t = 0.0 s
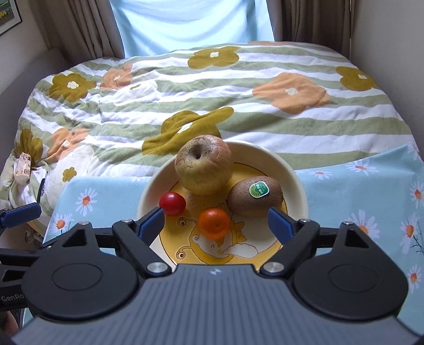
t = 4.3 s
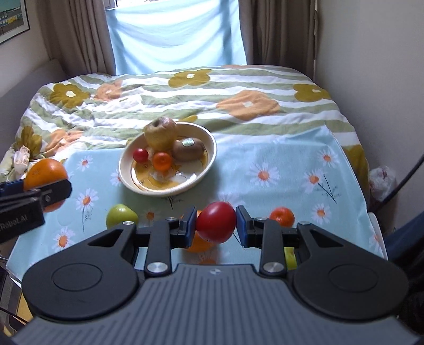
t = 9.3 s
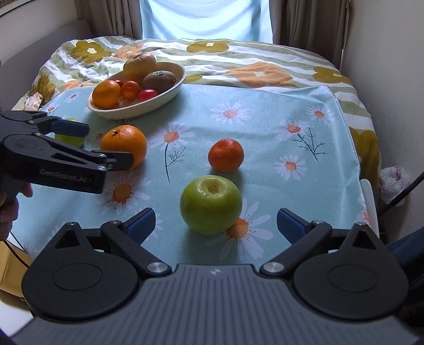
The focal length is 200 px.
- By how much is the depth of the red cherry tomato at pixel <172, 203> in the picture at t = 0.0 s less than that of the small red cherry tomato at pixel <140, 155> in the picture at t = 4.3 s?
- 153 millimeters.
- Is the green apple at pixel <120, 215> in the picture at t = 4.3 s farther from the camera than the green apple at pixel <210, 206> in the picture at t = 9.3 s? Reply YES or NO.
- YES.
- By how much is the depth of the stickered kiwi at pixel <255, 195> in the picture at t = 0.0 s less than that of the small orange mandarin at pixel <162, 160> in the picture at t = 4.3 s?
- 152 millimeters.
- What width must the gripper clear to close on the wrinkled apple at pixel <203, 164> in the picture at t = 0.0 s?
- 68 millimeters.
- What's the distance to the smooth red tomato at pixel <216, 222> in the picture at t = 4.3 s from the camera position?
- 124 millimeters.
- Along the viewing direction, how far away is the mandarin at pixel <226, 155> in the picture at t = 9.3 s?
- 204 millimeters.
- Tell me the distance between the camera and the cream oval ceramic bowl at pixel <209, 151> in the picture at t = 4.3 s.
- 386 millimeters.
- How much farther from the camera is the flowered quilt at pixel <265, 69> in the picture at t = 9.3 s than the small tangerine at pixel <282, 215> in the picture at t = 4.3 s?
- 529 millimeters.
